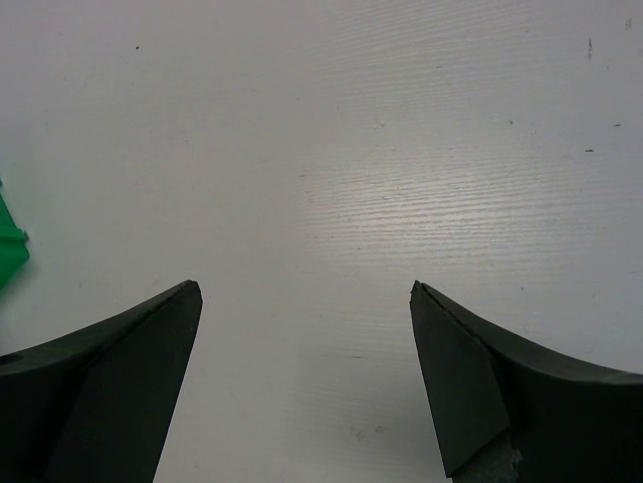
- Could you work out the distance between the point at [54, 162] and the point at [135, 50] in meters? Round it. Leave out the unit.
= 0.16
- Depth estimate for the point at [146, 279], please. Answer in meters. Round it. Leave out the unit.
= 0.37
- Estimate how far from the lens the point at [54, 162] is. Answer in meters. Round it. Leave out the unit.
= 0.44
- So how far away from us is the point at [135, 50] in this picture in meters? Round it. Leave out the unit.
= 0.41
- What's the z-distance of the point at [94, 404] from the camera in meters? Round it. Leave out the unit.
= 0.08
